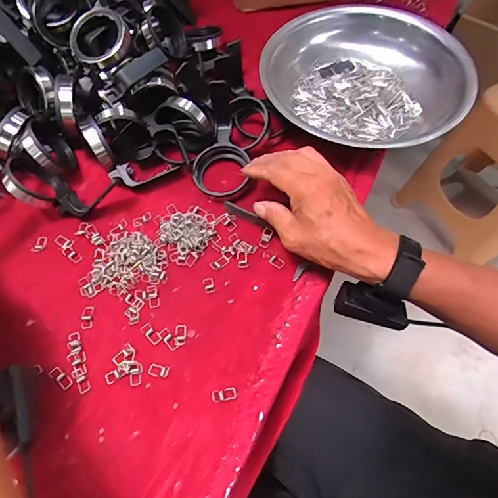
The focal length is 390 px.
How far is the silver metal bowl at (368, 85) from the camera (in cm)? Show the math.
Edges: (259, 78), (478, 78)
Real size ≈ 27.2 cm
Size in pixels = 478 − 259 = 219 px
Distance from the camera = focal length × real size / size in pixels = 390 × 27.2 / 219 = 48.4 cm
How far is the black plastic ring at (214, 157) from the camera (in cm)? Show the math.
Edges: (193, 179), (249, 179)
Real size ≈ 6.8 cm
Size in pixels = 249 − 193 = 56 px
Distance from the camera = focal length × real size / size in pixels = 390 × 6.8 / 56 = 47.4 cm
